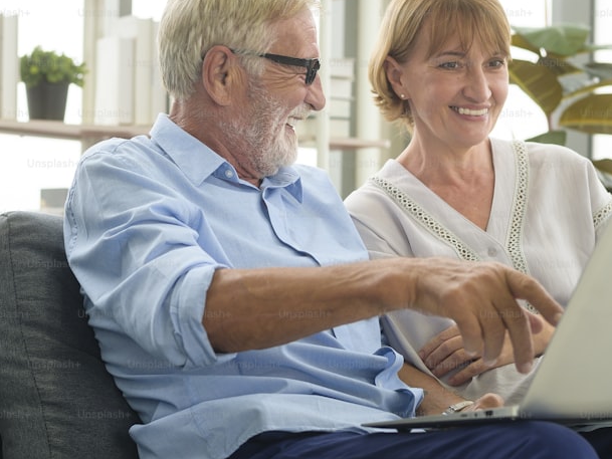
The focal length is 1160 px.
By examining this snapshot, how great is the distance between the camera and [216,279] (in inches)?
52.1

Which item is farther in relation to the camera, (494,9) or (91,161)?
(494,9)

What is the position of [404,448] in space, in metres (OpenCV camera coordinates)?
(0.11, 0.25, 1.31)

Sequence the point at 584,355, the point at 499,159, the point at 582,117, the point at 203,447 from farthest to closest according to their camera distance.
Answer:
the point at 582,117 → the point at 499,159 → the point at 203,447 → the point at 584,355

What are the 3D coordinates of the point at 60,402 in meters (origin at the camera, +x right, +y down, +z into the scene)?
(-0.32, 0.23, 1.54)

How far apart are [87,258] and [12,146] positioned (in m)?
2.70

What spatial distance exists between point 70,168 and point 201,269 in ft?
9.46

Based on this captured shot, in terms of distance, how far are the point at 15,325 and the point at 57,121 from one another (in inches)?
81.3

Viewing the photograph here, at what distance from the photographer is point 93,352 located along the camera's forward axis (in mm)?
1591

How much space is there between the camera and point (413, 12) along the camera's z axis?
2012 millimetres

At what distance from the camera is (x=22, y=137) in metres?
3.95

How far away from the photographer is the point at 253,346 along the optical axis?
134cm

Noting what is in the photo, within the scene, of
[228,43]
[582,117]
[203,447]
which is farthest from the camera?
[582,117]

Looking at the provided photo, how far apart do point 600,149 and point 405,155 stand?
2.20m

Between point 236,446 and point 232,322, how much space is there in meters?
0.19

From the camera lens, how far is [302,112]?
178cm

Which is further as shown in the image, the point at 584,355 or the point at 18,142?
the point at 18,142

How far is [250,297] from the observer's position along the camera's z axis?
1306mm

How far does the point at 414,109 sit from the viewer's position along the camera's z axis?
207 centimetres

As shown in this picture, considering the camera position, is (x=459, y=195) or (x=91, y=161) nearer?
(x=91, y=161)

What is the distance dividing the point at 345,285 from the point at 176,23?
64cm

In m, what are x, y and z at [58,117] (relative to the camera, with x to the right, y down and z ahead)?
(-0.75, -0.34, 3.54)

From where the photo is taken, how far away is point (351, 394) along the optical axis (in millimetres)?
1591
